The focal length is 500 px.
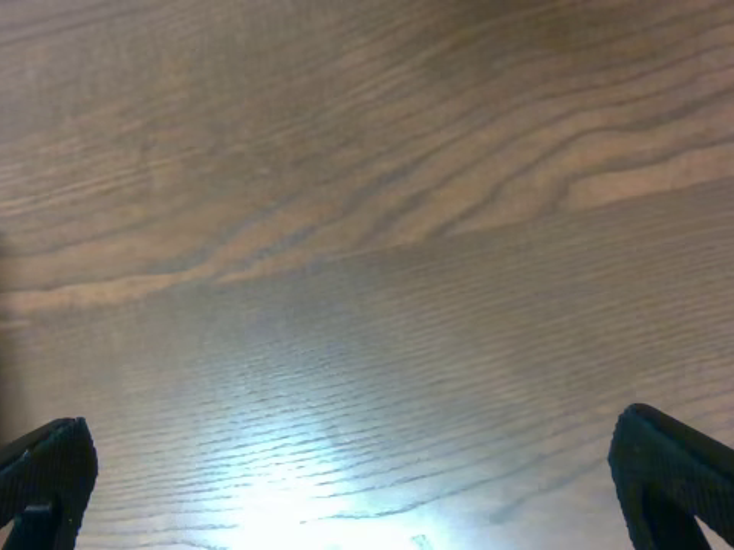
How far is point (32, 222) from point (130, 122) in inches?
3.97

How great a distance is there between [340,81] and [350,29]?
33 mm

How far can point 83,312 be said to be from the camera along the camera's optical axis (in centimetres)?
33.4

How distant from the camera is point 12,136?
1.100ft

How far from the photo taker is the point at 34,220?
33.5 cm

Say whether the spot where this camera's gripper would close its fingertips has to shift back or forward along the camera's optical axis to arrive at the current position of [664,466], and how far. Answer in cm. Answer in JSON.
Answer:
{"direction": "back", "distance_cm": 1.8}

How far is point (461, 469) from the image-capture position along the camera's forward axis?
0.312 metres

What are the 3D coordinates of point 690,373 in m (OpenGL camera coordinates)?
(0.189, -0.058, -0.300)

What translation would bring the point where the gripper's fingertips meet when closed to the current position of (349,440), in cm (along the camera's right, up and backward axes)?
(-0.6, -7.2, -22.4)

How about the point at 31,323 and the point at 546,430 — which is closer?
the point at 546,430

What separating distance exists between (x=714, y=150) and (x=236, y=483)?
1.176 feet

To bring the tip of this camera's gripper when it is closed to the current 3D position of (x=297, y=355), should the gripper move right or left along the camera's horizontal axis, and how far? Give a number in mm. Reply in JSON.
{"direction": "left", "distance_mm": 40}

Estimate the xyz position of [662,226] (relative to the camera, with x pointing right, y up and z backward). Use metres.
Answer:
(0.173, 0.028, -0.299)

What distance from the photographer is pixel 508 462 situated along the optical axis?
12.19 inches

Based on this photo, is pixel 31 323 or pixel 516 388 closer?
pixel 516 388

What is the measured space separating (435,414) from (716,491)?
0.252 metres

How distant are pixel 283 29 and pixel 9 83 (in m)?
0.202

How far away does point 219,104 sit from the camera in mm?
321

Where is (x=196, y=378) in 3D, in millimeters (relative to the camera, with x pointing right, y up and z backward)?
(-115, -69, -327)

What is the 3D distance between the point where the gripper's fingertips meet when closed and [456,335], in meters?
0.225

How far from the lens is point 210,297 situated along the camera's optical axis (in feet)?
1.065

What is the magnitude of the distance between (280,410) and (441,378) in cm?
10.6

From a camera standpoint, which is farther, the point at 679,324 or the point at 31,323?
the point at 31,323

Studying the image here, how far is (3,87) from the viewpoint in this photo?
1.099 feet

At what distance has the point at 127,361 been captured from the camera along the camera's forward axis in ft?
1.086
